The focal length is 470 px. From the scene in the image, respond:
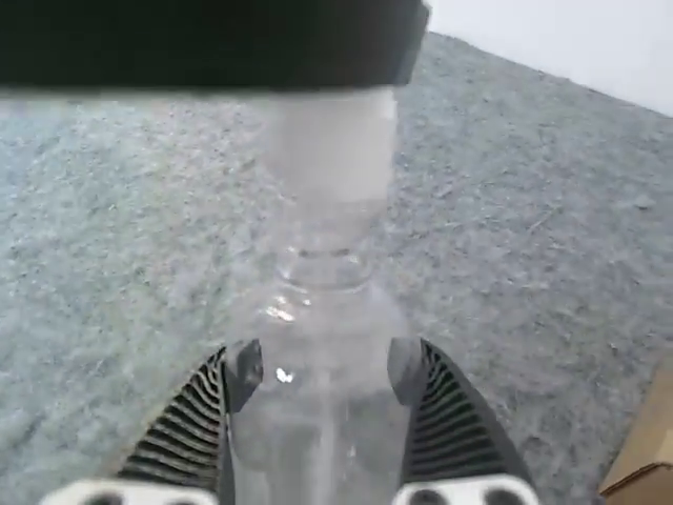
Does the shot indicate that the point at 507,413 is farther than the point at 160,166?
No

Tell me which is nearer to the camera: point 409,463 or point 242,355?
point 409,463

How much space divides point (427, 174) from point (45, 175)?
25.8 centimetres

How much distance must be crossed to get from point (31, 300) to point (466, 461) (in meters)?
0.263

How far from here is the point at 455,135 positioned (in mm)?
356

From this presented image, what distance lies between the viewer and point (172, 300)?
0.259 metres

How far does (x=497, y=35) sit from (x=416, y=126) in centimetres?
15.2

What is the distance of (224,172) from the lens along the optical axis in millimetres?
321

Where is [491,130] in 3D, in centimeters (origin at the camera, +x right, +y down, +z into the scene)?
(11.1, -9.3, 36.1)

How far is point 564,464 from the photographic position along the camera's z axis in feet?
0.679

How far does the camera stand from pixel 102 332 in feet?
0.815

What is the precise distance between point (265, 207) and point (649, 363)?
0.743 feet

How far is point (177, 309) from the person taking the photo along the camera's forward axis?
255mm

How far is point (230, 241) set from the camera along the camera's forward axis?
284 millimetres

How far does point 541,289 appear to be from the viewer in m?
0.261

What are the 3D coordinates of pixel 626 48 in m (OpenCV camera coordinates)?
(0.229, -0.167, 0.388)
